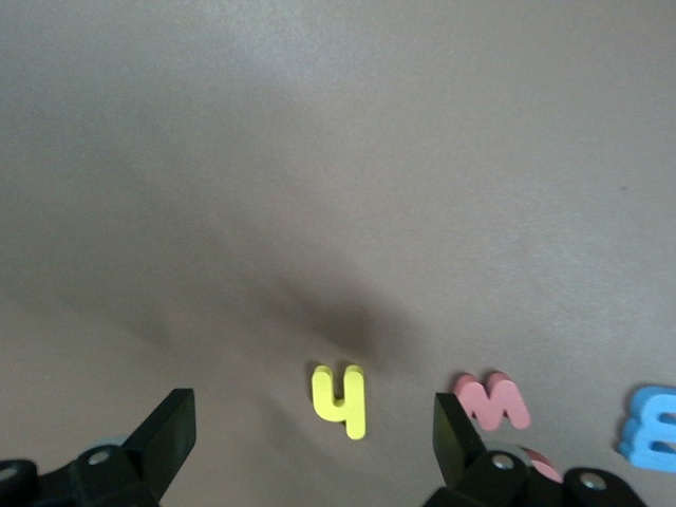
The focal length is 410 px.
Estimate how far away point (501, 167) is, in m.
0.17
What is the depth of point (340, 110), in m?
0.17
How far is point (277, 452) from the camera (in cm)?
19.9
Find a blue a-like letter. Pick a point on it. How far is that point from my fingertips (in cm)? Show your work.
Where the fingertips would meet: pixel (315, 412), depth ≈ 16.4 cm
Blue a-like letter: pixel (649, 433), depth ≈ 17.9 cm
Ahead = object depth - fingertip depth = 17.9 - 16.4 = 1.5 cm
Right of the fingertips ≈ 14.6 cm
Down from the fingertips ≈ 1.5 cm
Total distance = sqrt(ahead^2 + right^2 + down^2) = sqrt(1.5^2 + 14.6^2 + 1.5^2) = 14.8 cm
